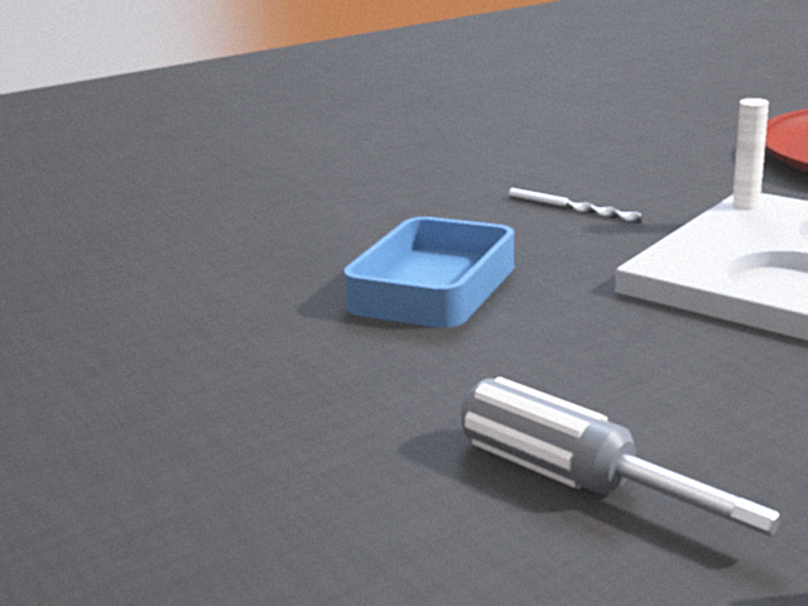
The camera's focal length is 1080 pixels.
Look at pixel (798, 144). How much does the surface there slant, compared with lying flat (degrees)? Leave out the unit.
1
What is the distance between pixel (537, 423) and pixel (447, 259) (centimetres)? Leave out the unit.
16.2
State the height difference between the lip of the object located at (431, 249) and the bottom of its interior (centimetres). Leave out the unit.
1.3
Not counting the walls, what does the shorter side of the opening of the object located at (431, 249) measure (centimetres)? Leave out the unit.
4.3
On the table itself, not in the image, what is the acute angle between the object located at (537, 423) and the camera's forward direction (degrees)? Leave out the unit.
46
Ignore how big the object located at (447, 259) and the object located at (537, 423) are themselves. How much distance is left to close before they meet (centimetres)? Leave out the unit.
7.2
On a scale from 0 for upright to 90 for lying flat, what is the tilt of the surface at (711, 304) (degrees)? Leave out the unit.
0
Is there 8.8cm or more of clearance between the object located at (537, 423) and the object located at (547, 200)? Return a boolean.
True
